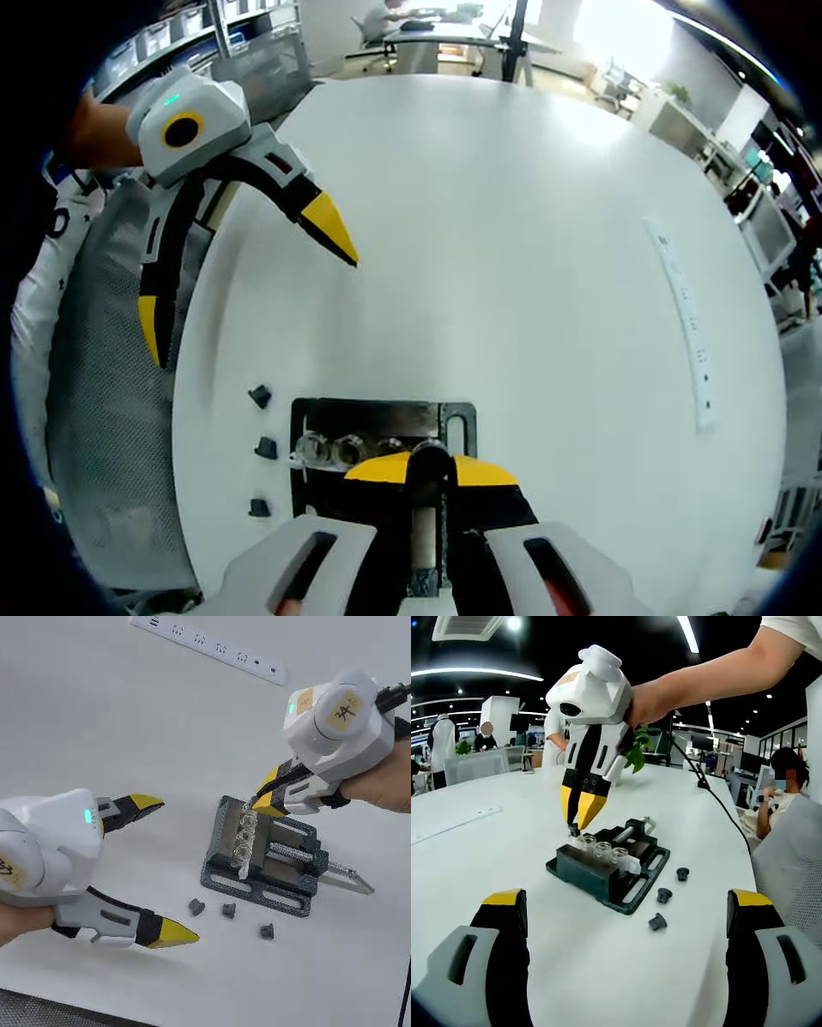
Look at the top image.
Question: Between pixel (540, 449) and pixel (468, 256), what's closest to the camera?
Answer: pixel (540, 449)

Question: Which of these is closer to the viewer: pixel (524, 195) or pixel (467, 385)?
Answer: pixel (467, 385)

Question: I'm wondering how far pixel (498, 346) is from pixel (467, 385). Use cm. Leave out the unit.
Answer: 4.1

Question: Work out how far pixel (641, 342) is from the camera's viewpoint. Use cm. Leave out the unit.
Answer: 21.7

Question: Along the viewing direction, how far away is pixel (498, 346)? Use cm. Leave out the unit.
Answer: 21.3

